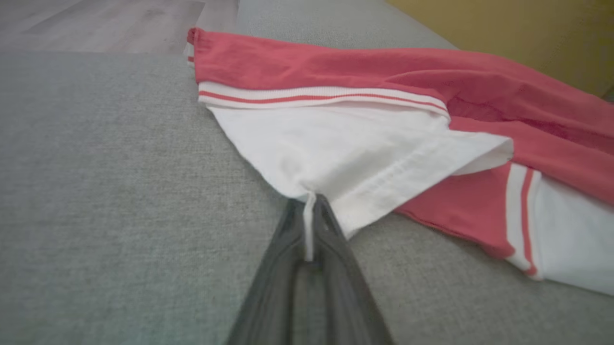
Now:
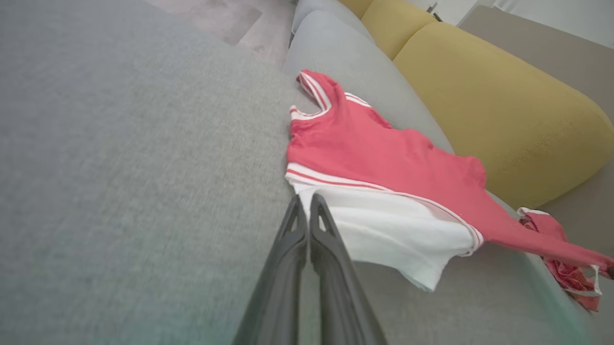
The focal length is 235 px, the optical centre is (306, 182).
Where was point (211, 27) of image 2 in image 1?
[151, 42]
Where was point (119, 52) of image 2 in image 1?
out of view
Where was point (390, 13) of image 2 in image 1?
out of view
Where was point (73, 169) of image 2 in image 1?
out of view
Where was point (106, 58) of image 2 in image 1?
out of view
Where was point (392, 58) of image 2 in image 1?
out of view
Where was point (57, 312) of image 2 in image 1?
out of view
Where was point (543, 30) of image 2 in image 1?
out of view
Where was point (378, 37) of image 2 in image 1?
out of view
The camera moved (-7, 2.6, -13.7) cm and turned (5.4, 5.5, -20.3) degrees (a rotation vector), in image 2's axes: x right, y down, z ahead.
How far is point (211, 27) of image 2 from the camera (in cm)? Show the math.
In image 1: (151, 42)
Lens distortion: small
With the camera's turn undone = (151, 42) rotated by (-5.4, -5.5, 20.3) degrees = (184, 15)
Shift in x = 184 − 211 = -27 px
Pixels from centre = 184 − 306 = -122 px
Depth = (focal length × move right − pixels from centre × move ahead) ÷ shift = (235 × (-7) − (-122) × (-13.7)) ÷ (-27) = (-1645 − 1671.4) ÷ (-27) = -3316.4 ÷ (-27) = 122.8 cm
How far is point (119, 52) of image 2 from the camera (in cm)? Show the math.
In image 1: out of view, so can't triangulate
Depth ≈ 18.4 cm
